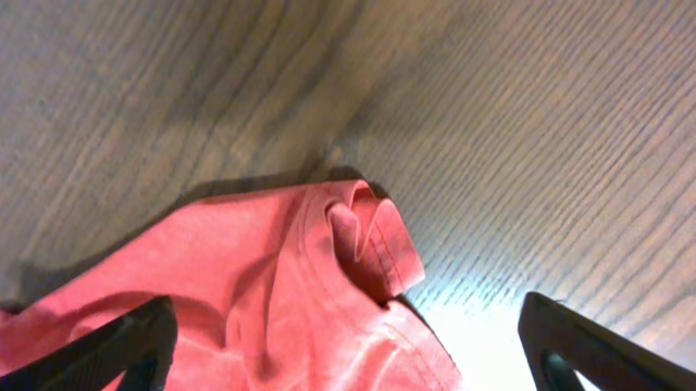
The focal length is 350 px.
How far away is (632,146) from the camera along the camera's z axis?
16.8 centimetres

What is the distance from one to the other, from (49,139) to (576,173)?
26.9 centimetres

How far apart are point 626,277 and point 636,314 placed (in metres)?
0.020

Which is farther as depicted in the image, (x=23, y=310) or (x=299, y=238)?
(x=23, y=310)

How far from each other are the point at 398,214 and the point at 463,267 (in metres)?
0.043

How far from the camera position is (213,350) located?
0.184 m

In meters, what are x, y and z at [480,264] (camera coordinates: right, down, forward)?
(0.068, 0.036, 0.178)

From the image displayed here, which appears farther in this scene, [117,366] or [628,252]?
[628,252]

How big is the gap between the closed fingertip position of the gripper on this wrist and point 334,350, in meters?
0.096

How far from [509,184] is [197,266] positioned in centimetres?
16.5

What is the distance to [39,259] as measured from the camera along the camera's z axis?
19.1cm

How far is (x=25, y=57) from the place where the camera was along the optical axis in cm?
18.0

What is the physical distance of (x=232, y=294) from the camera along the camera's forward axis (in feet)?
0.610

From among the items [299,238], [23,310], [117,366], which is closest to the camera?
[117,366]

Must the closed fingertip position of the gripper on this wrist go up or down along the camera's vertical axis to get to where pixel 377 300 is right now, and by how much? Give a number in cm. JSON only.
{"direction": "down", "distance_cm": 1.9}

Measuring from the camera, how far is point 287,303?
6.98 inches

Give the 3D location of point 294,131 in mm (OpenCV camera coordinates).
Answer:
(-25, -31, 176)

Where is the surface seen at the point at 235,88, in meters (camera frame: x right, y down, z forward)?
(-0.055, -0.053, 0.176)

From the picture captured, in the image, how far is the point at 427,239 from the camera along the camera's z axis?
0.178 m

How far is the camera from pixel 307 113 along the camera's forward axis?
175mm

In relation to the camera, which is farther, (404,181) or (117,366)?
(404,181)

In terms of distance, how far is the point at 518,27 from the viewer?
0.543 ft

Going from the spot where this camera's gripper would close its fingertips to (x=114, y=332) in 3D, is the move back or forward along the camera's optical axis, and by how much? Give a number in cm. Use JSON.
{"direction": "back", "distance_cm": 2.3}

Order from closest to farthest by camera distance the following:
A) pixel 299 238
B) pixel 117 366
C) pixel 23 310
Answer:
pixel 117 366 → pixel 299 238 → pixel 23 310

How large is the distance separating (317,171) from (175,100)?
0.080 meters

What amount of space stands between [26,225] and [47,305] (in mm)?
45

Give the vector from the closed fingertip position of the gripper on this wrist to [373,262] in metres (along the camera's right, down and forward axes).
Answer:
(0.015, -0.001, 0.083)
